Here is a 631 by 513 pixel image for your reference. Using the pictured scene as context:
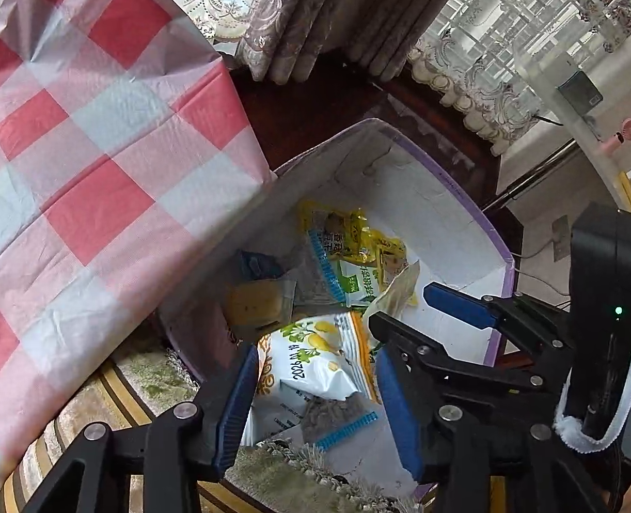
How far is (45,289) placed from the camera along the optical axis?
0.121m

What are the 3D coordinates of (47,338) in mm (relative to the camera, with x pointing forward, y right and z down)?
(113, -134, 39)

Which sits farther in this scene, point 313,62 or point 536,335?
point 313,62

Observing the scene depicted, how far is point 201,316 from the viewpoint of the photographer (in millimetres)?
268

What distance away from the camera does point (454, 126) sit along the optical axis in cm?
153.5

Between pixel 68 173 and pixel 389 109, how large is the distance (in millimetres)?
1671

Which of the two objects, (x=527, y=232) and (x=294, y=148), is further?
(x=527, y=232)

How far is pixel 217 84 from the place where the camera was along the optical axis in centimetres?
19.4

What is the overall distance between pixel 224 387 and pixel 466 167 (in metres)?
1.854

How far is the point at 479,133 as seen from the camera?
1.441 meters

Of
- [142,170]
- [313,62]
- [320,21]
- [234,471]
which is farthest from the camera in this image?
[313,62]

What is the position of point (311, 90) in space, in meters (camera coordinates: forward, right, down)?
(1.319, -0.020, -0.762)

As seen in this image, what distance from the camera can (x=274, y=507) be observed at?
9.4 cm

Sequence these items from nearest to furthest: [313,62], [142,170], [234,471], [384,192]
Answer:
[234,471], [142,170], [384,192], [313,62]

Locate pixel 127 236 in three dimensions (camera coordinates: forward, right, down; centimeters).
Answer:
(15.2, -10.2, -1.2)

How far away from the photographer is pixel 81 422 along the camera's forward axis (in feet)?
0.306

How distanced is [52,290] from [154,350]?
0.219 ft

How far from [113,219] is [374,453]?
1.022ft

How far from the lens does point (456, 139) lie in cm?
158.0

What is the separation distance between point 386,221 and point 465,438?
373mm

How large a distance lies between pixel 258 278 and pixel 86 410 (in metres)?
0.211

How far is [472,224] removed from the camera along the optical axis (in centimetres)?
34.8
